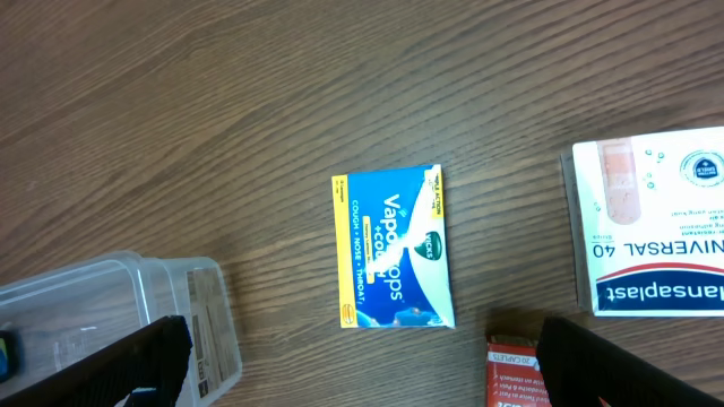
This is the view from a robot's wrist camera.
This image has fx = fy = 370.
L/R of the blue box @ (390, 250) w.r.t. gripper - Right.
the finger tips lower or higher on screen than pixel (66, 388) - Higher.
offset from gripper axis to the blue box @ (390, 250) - Right by 2.2 centimetres / down by 6.7 centimetres.
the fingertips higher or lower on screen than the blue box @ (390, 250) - Lower.
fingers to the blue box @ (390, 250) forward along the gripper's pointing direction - 15.0 centimetres.
